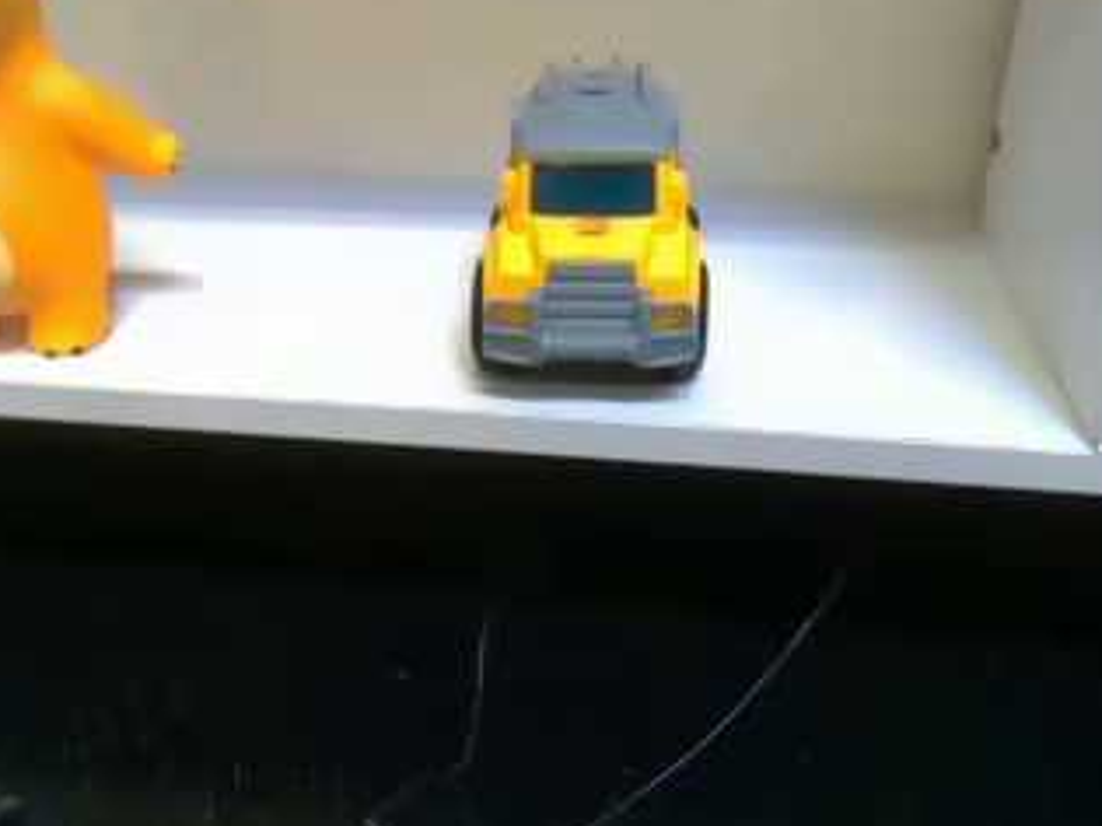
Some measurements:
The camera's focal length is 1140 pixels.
how wide the truck is? Report lengths in centimetres. Number only.
Answer: 5.2
